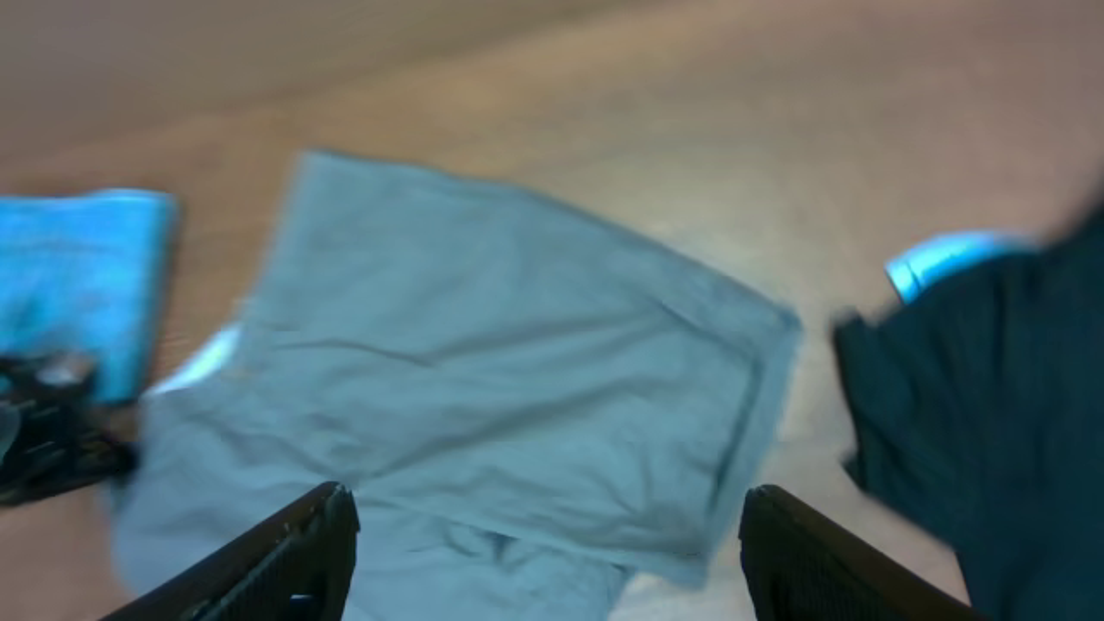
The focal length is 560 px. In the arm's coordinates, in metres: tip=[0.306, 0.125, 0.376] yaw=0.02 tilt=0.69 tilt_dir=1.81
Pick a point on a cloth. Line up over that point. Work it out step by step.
Cloth: pixel (504, 368)
Spot straight below the gripper: (633, 462)
Gap right in the image ≈ -0.113 m
Gap up in the image ≈ 0.080 m
Image right, in the arm's axes = (cos(yaw), sin(yaw)) = (cos(0.02), sin(0.02)) = (1.000, 0.020)
Image up, in the arm's axes = (-sin(yaw), cos(yaw)) = (-0.020, 1.000)
Move = gap right × image right + gap up × image up = -0.113 × (1.000, 0.020) + 0.080 × (-0.020, 1.000) = (-0.115, 0.078) m
Goal = tip + move = (0.306, 0.125) + (-0.115, 0.078) = (0.191, 0.203) m
Distance to move = √((-0.115)² + 0.078²) = 0.139 m
Lined up to begin with (within 0.02 m)? 0.139 ≥ 0.02, so no
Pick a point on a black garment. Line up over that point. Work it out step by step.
Black garment: pixel (975, 373)
Spot straight below the gripper: (633, 462)
Gap right in the image ≈ 0.254 m
Gap up in the image ≈ 0.066 m
Image right, in the arm's axes = (cos(yaw), sin(yaw)) = (cos(0.02), sin(0.02)) = (1.000, 0.020)
Image up, in the arm's axes = (-sin(yaw), cos(yaw)) = (-0.020, 1.000)
Move = gap right × image right + gap up × image up = 0.254 × (1.000, 0.020) + 0.066 × (-0.020, 1.000) = (0.253, 0.071) m
Goal = tip + move = (0.306, 0.125) + (0.253, 0.071) = (0.559, 0.196) m
Distance to move = √(0.253² + 0.071²) = 0.263 m
Lined up to begin with (within 0.02 m)? 0.263 ≥ 0.02, so no
